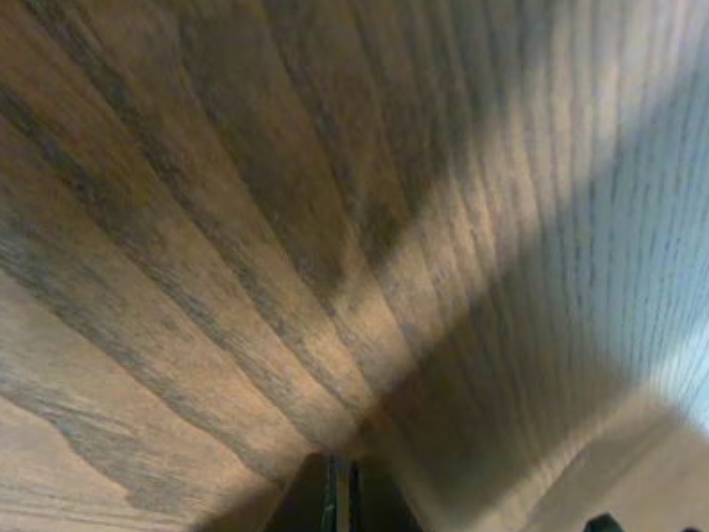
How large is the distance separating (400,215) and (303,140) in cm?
3.0

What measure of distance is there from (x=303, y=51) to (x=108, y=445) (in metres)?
0.079

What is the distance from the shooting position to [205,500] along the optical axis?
0.140 m

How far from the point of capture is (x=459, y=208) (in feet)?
0.393

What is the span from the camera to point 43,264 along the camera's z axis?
0.075 meters

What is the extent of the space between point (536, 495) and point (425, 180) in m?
0.327

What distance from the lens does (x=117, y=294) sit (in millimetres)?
85

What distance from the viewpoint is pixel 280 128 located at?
83 millimetres

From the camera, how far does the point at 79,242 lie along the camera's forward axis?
0.076 meters

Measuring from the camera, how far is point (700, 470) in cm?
83.7

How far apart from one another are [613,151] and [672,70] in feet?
0.068

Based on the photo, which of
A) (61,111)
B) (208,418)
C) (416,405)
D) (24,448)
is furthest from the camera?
(416,405)

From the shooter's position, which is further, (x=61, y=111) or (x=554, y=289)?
(x=554, y=289)

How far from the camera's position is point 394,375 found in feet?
0.500

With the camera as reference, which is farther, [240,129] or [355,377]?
[355,377]

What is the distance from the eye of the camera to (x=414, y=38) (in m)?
0.085

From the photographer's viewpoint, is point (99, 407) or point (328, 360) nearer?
point (99, 407)

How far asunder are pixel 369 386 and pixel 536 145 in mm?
70

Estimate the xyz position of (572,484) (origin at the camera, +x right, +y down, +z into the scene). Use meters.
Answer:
(0.158, 0.159, 0.422)

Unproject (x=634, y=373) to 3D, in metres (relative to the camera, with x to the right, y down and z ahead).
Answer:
(0.144, 0.055, 0.300)

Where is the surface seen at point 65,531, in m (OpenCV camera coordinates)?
(-0.059, 0.054, 0.116)

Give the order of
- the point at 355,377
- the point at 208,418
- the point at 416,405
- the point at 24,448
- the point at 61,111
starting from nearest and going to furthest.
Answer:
the point at 61,111, the point at 24,448, the point at 208,418, the point at 355,377, the point at 416,405
